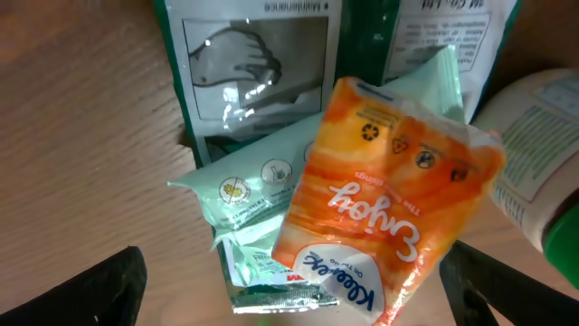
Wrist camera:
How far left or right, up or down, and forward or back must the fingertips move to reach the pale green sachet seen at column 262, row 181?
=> 0.010 meters left, 0.014 meters up and 0.034 meters forward
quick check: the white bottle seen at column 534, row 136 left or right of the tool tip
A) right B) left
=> A
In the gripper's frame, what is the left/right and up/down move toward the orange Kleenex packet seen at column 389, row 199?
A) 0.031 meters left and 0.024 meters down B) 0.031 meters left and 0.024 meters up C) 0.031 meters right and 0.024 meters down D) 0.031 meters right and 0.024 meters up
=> D
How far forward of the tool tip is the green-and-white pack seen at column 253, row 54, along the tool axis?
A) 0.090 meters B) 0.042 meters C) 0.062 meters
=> B
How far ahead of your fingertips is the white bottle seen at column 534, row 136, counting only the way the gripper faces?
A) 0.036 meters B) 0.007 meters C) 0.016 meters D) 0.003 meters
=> A
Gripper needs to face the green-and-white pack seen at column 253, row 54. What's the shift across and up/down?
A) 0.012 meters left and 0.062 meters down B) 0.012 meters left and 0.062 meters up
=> B
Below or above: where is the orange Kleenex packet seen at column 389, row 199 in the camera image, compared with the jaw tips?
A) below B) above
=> B
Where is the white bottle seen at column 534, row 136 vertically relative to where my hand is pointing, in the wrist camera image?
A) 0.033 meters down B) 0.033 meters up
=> B
